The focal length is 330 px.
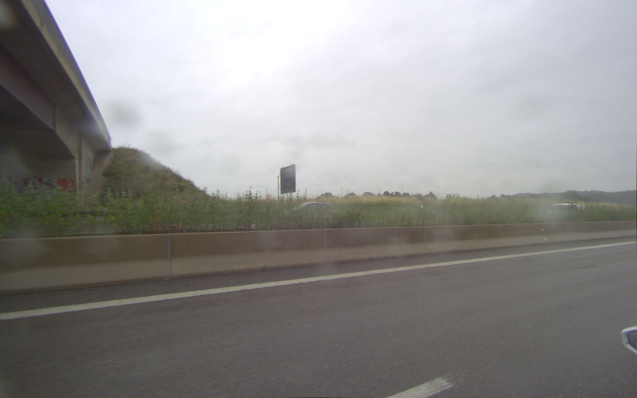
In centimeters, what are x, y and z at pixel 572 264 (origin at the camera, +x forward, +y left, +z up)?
(797, -614, -149)

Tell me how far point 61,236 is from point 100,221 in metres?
0.68

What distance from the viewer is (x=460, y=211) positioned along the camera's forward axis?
12.1 m

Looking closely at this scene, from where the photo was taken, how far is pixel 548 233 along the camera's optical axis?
13391mm

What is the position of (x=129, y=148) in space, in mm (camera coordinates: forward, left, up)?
(33520, 19614, 5216)

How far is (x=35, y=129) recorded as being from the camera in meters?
18.4

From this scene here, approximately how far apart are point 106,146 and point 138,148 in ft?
11.0

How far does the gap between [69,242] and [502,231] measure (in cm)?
1260

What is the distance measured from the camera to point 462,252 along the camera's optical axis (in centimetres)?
991

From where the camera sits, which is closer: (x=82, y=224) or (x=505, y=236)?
(x=82, y=224)

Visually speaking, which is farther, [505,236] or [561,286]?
[505,236]

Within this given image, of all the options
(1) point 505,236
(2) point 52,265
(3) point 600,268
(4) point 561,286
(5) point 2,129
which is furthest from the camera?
(5) point 2,129

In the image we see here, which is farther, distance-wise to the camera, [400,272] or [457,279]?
[400,272]

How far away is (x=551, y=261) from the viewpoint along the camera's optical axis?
8796 mm

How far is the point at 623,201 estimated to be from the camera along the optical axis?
1950 centimetres

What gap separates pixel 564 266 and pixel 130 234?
9.54 metres

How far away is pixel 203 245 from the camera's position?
6593 mm

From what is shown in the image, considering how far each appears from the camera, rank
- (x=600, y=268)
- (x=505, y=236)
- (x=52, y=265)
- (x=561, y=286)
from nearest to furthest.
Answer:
1. (x=52, y=265)
2. (x=561, y=286)
3. (x=600, y=268)
4. (x=505, y=236)

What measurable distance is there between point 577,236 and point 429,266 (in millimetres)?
11082

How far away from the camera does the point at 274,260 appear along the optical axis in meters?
7.22

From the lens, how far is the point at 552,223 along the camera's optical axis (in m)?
13.9

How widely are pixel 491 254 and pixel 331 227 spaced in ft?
15.7

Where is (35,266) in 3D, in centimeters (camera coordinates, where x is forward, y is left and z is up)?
(526, 460, -100)
